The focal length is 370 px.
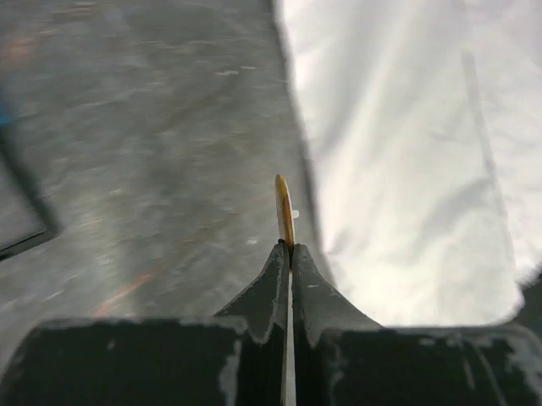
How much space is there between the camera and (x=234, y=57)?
0.278 m

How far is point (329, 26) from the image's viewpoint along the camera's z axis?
29.6 centimetres

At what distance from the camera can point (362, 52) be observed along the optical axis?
310 mm

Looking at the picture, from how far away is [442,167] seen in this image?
0.347 meters

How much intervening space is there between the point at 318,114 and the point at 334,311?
0.792 ft

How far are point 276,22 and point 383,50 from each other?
0.100m

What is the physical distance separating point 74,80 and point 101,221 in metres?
0.094

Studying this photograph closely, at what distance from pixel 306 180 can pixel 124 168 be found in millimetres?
139

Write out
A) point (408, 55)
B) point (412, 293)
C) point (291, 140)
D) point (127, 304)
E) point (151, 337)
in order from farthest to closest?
1. point (412, 293)
2. point (408, 55)
3. point (291, 140)
4. point (127, 304)
5. point (151, 337)

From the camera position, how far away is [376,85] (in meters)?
0.316

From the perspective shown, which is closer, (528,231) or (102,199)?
(102,199)

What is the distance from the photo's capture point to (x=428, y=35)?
32.7cm

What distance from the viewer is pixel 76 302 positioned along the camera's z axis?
26.2 centimetres

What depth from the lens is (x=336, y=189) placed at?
0.309 metres

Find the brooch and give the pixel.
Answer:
(284, 212)

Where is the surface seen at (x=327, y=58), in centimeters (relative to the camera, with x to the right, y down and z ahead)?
(4.7, -11.8, 29.7)

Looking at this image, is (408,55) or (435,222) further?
(435,222)

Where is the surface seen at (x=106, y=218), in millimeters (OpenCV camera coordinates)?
(-114, 11, 262)
